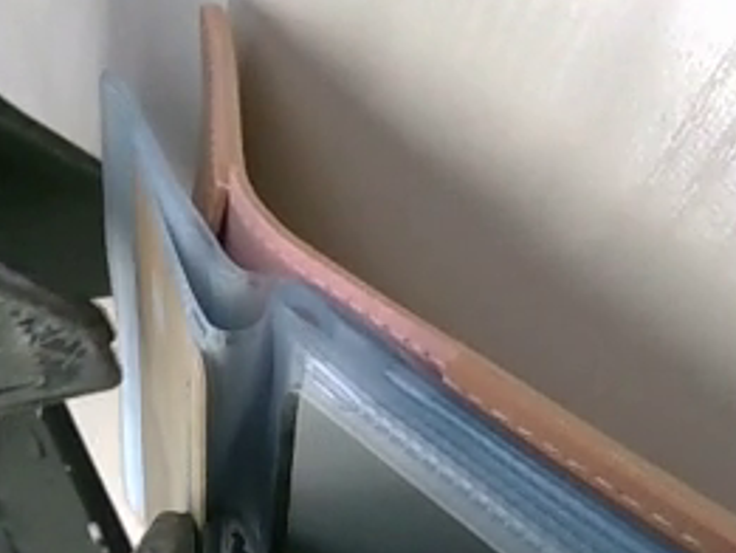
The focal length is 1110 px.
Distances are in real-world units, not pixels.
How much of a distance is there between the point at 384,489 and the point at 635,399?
0.030m

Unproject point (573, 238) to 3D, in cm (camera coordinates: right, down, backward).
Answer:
(2.3, -0.4, -13.1)

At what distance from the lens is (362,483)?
122mm

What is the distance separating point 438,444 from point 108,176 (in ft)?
0.313

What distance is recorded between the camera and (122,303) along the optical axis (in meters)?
0.188

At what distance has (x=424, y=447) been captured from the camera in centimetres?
11.5

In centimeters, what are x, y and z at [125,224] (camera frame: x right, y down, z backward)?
(-4.0, -0.9, -18.0)

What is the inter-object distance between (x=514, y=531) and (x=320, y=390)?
0.027 m

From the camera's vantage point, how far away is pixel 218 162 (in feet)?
0.481

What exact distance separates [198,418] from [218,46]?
0.202 ft

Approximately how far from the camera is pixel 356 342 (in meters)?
0.119

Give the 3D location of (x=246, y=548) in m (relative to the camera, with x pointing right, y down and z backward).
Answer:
(-0.014, 0.031, -0.122)

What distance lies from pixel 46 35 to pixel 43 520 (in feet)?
0.465

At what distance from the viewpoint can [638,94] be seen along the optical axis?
12.2 cm

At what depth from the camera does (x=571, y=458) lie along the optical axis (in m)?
0.106

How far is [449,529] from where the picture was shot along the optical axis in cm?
11.6

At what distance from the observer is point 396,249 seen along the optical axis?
16.0 cm

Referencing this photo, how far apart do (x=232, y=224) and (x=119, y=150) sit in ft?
0.157
